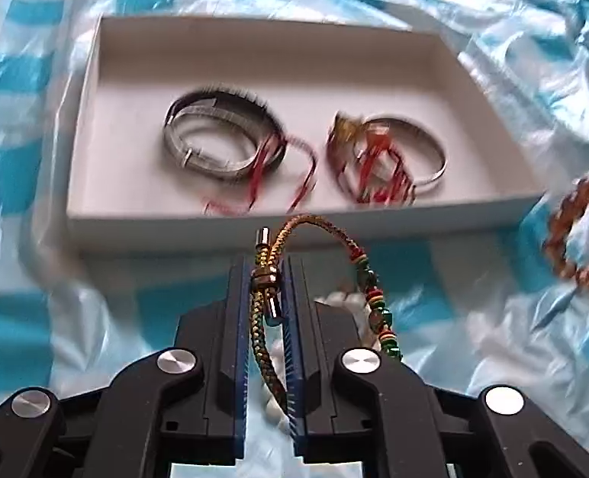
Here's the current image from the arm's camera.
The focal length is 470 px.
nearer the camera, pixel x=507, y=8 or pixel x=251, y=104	pixel x=251, y=104
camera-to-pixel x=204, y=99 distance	30.5 centimeters
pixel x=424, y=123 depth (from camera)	34.9 centimeters
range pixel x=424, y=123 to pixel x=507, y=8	31.7 centimeters
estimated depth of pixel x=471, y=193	31.7 centimeters
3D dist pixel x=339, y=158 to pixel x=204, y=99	10.0 centimeters
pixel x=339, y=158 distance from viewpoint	30.3 centimeters
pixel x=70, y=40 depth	32.0 centimeters
